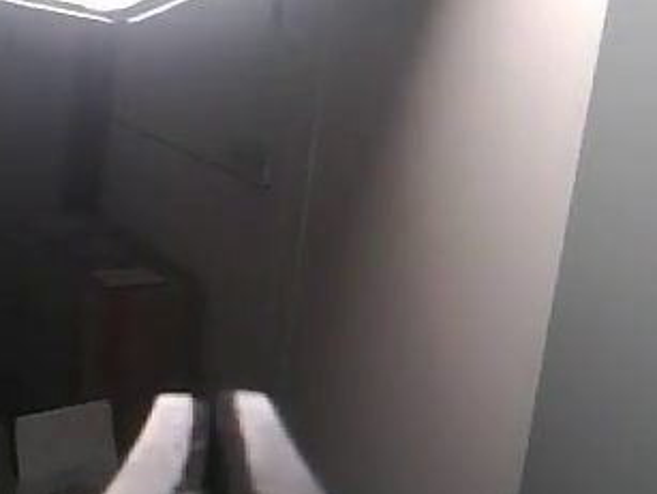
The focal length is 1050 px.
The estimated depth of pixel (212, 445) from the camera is 0.10 metres.
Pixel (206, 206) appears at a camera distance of 2.10 metres.
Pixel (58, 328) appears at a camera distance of 2.20 metres.
